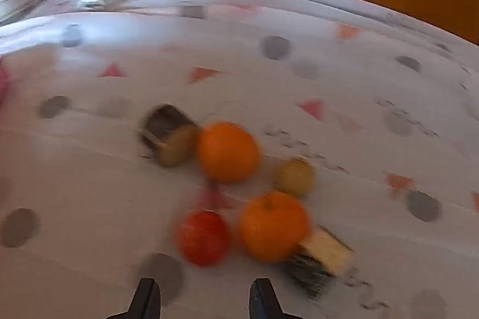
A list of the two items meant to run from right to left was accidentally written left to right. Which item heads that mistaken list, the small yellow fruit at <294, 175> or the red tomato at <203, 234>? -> the red tomato
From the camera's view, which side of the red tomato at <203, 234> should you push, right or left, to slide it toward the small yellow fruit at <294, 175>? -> left
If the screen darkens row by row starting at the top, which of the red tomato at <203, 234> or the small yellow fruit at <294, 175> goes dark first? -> the small yellow fruit
